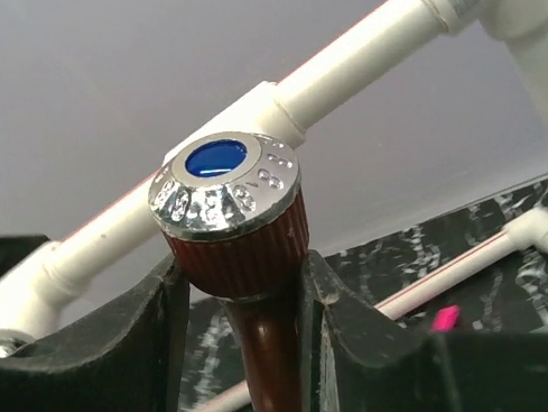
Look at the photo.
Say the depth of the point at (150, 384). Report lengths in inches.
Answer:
3.6 inches
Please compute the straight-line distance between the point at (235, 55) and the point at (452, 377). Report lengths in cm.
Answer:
57.8 centimetres
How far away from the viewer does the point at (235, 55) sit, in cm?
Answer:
57.8 centimetres
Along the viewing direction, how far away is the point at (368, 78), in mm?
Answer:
211 millimetres
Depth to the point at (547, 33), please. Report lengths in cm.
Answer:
20.4 centimetres
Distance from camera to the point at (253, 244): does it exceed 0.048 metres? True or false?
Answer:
true
